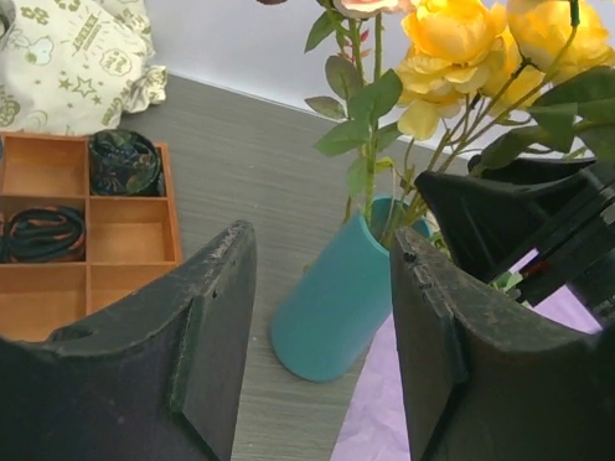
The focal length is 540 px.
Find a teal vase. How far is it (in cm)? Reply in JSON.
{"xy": [335, 309], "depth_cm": 48.0}
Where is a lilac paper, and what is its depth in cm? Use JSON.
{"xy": [371, 439], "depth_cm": 53.7}
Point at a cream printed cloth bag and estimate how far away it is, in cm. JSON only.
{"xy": [61, 73], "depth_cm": 61.3}
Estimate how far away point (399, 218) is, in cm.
45.4
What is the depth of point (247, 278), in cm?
13.1
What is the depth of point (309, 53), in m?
0.841
